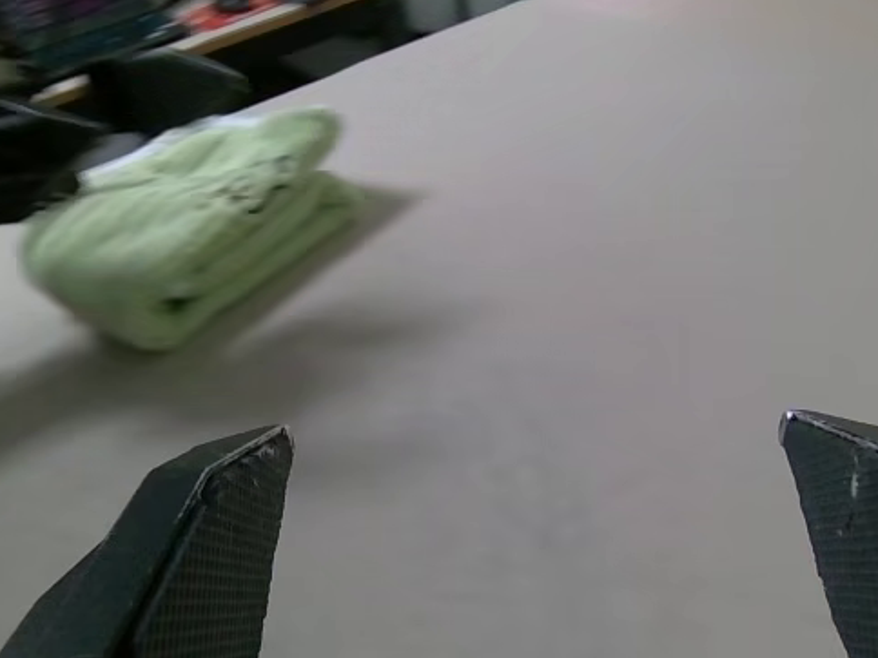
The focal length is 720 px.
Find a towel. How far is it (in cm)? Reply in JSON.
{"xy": [176, 229], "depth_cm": 34.4}
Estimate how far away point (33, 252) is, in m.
0.36
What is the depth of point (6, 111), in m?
0.25
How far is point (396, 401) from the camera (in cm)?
27.3
